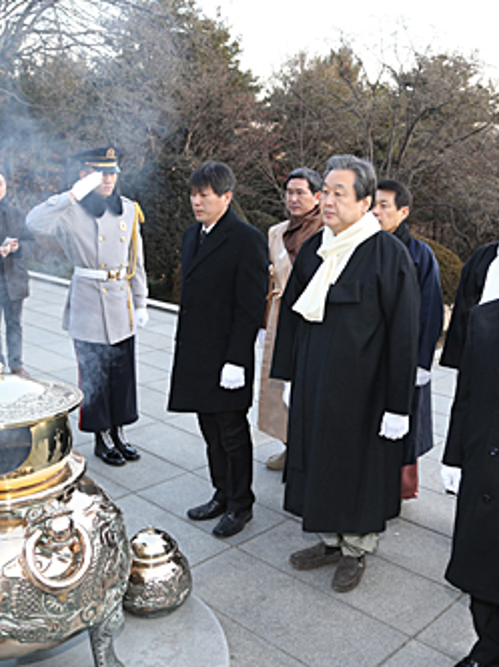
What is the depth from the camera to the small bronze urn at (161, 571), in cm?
266.1
